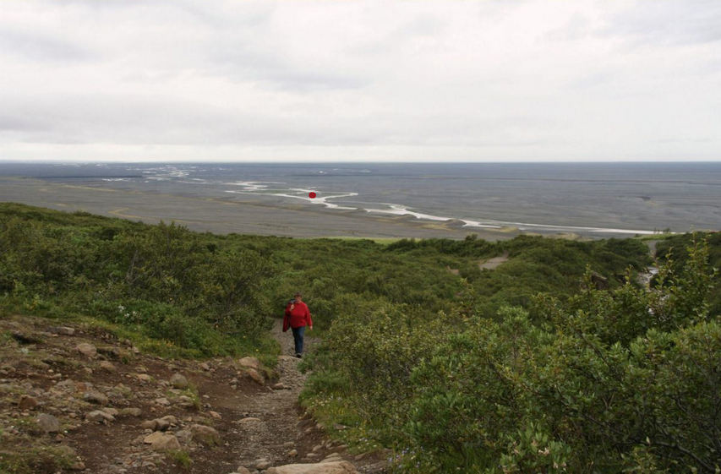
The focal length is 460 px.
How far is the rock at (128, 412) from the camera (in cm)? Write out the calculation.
Edges: (118, 412), (142, 412)
Real size ~ 36.1 cm
Apparent size = 142 - 118 = 24 px
Depth = focal length * real size / apparent size = 460 * 36.1 / 24 = 691.9 cm
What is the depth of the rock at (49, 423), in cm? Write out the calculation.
Edges: (36, 423), (60, 423)
Real size ~ 29.4 cm
Apparent size = 60 - 36 = 24 px
Depth = focal length * real size / apparent size = 460 * 29.4 / 24 = 563.5 cm
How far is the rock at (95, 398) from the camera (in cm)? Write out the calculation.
Edges: (82, 396), (108, 401)
Real size ~ 38.5 cm
Apparent size = sqrt((108 - 82)**2 + (401 - 396)**2) = 26 px
Depth = focal length * real size / apparent size = 460 * 38.5 / 26 = 681.2 cm
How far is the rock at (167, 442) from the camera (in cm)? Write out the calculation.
Edges: (149, 445), (180, 447)
Real size ~ 39.9 cm
Apparent size = sqrt((180 - 149)**2 + (447 - 445)**2) = 31 px
Depth = focal length * real size / apparent size = 460 * 39.9 / 31 = 592.1 cm
